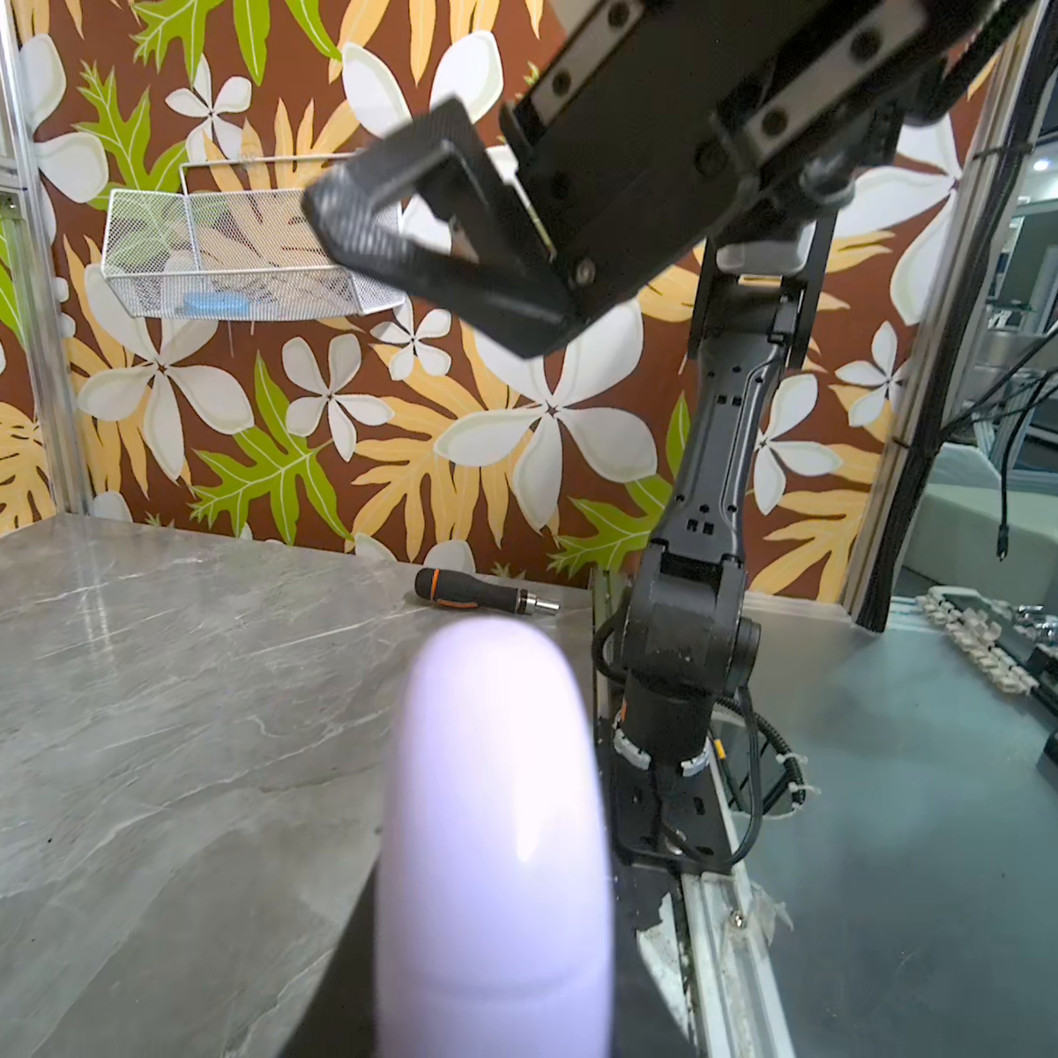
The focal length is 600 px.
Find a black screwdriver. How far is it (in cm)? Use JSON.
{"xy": [450, 589], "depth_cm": 62.5}
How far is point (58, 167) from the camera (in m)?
0.710
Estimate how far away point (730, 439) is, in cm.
41.5
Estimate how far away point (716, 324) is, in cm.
44.6
